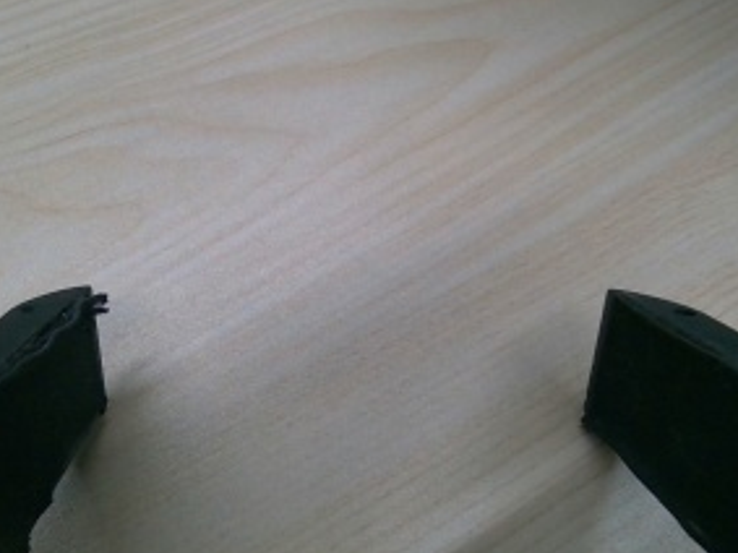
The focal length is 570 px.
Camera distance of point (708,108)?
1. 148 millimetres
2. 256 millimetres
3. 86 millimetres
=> 1. 148 millimetres
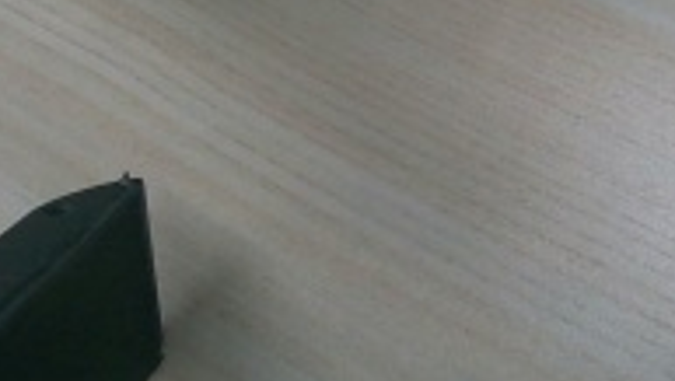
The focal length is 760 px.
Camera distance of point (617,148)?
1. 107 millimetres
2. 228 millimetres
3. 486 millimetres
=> 1. 107 millimetres
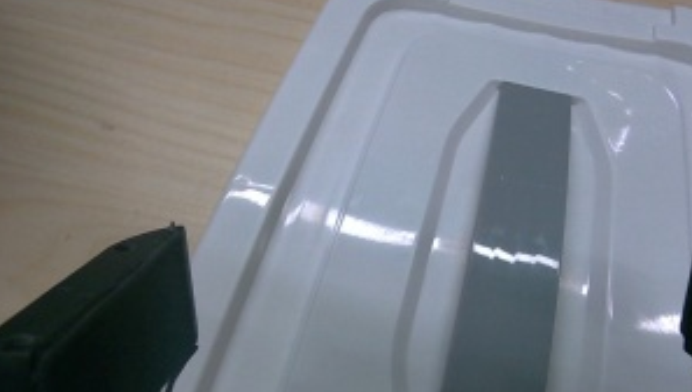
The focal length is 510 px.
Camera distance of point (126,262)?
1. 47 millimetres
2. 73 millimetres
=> 2. 73 millimetres
